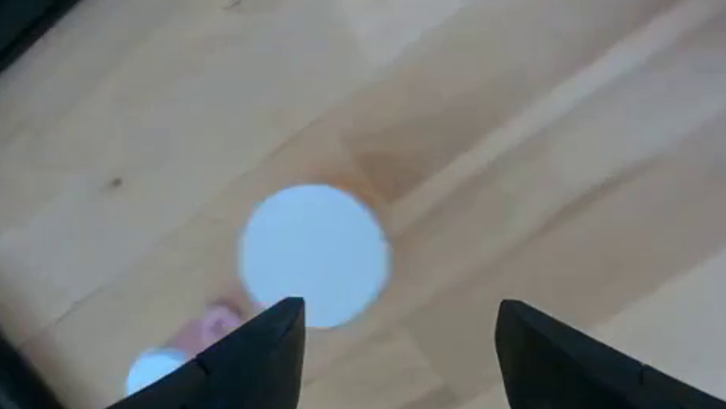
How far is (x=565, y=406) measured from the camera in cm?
7.5

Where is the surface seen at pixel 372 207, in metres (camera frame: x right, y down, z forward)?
(0.004, 0.002, 0.233)

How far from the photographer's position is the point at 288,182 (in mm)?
232

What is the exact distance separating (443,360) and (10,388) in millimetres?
214

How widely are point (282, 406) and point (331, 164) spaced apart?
0.508ft

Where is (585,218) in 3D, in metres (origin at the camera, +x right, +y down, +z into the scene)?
(0.101, 0.007, 0.230)

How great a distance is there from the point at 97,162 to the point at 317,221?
0.13 meters

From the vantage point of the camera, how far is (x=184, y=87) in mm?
227

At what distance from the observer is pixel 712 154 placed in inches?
8.77

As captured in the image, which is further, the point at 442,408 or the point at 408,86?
the point at 442,408

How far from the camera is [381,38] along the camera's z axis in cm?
22.1

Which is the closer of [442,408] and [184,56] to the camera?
[184,56]

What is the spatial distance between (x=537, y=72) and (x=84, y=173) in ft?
0.69

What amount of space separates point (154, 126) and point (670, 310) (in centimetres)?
25.5

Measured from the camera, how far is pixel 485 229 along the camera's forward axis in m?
0.23

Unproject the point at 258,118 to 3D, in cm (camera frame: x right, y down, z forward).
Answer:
(-4.7, -3.8, 22.8)

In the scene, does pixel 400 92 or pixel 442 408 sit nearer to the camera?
pixel 400 92

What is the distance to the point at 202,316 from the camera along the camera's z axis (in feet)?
0.80

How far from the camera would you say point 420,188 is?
231 millimetres

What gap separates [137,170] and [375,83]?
11.7 centimetres

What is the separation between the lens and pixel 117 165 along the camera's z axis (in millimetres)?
234
